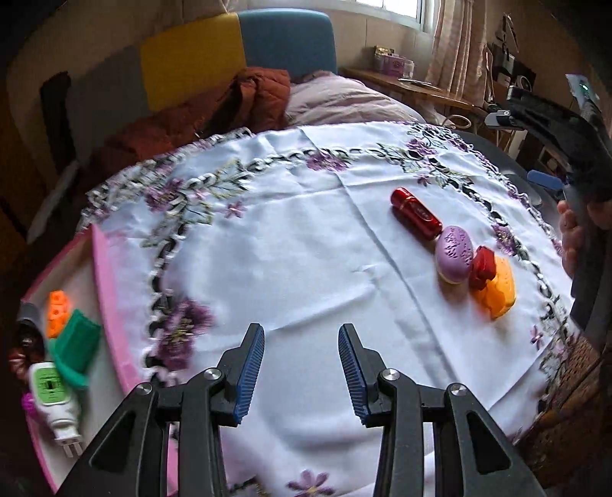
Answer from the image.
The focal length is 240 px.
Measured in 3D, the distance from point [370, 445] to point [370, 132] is 46.6 cm.
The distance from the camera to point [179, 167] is 31.6 cm.
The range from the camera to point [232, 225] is 23.5 cm.
